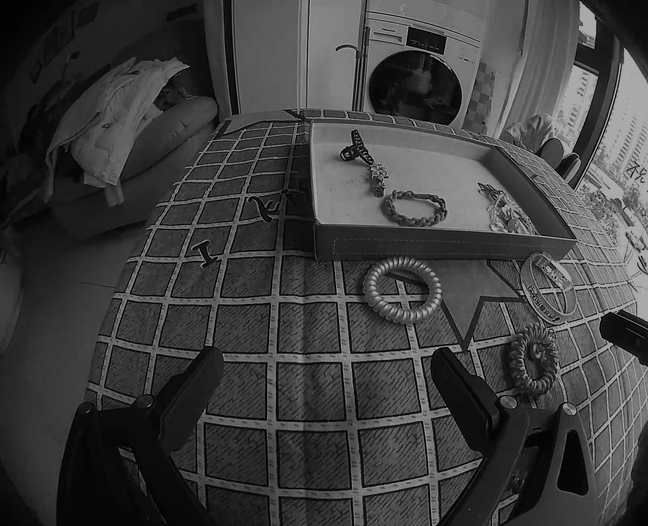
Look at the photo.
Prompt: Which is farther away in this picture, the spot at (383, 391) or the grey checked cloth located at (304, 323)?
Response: grey checked cloth located at (304, 323)

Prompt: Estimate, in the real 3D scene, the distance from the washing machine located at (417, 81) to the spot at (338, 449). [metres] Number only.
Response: 1.394

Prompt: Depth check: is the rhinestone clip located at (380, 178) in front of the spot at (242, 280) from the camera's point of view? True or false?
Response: false

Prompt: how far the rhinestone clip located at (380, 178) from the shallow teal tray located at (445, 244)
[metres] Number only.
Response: 0.103

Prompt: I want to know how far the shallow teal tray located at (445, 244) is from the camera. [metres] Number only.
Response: 0.171

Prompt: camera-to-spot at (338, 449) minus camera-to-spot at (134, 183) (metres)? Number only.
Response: -0.582

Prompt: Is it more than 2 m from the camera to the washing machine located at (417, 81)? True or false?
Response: false

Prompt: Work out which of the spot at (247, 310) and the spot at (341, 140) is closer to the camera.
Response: spot at (247, 310)

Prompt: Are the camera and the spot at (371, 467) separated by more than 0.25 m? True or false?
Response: false

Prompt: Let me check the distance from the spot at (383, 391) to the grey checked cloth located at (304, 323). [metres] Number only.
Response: 0.063

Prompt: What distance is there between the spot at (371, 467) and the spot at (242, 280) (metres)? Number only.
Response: 0.146

